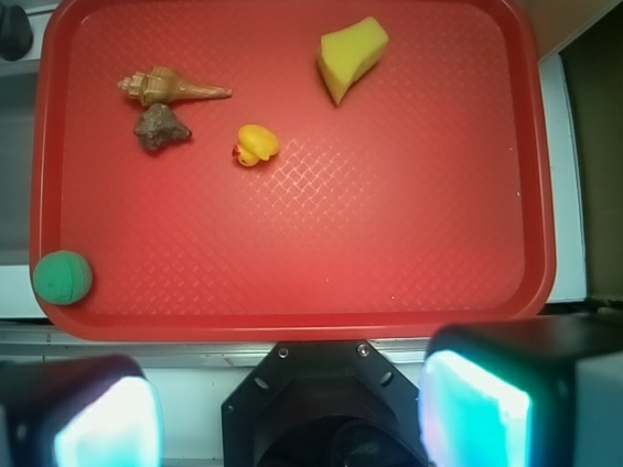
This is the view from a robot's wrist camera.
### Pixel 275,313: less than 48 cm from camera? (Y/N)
Y.

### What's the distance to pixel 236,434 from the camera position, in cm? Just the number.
24.1

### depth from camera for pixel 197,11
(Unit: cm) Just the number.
29.4

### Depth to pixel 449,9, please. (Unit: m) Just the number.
0.310

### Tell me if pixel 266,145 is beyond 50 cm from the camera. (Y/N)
N.

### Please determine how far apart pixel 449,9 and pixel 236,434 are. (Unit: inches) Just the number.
15.0

